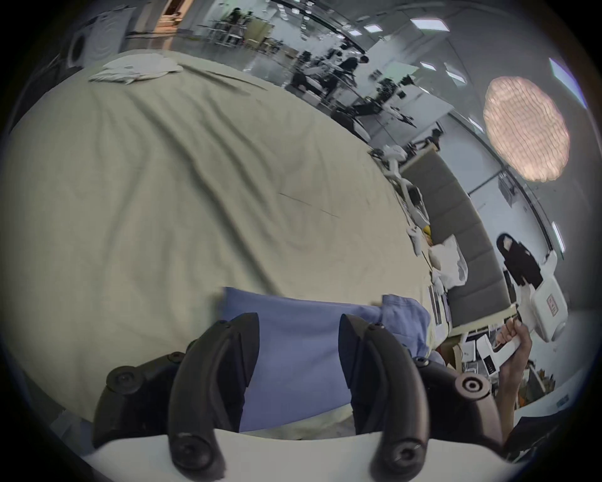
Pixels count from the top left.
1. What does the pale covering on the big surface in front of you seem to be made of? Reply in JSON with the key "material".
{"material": "fabric"}
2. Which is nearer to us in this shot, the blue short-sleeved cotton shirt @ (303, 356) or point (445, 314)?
blue short-sleeved cotton shirt @ (303, 356)
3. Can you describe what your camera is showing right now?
I see a wide surface covered with a pale cream sheet, with a piece of blue-purple cloth lying near my gripper and a large indoor room with equipment and ceiling lights beyond.
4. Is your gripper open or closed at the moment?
My gripper is open.
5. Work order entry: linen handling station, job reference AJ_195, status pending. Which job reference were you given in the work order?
The job reference is AJ_195.
